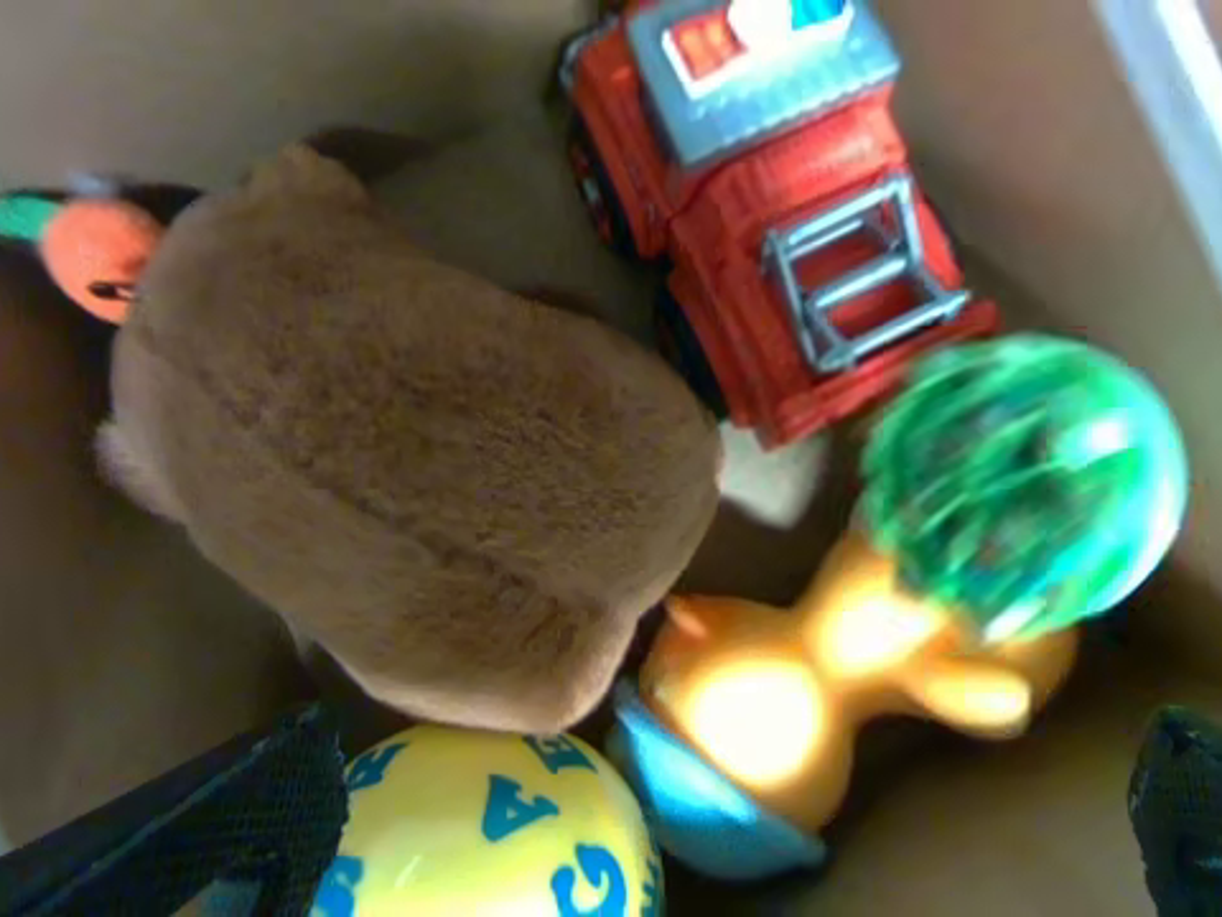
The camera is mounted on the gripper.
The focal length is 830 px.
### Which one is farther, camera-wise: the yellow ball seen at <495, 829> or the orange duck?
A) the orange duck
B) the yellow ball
A

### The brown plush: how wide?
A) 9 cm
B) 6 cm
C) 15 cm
B

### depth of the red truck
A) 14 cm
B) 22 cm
A

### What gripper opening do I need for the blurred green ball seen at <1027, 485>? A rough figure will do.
5 cm

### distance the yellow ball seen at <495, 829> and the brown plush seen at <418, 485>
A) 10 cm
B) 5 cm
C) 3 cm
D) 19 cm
B

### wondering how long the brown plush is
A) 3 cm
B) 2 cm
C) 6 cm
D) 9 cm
D

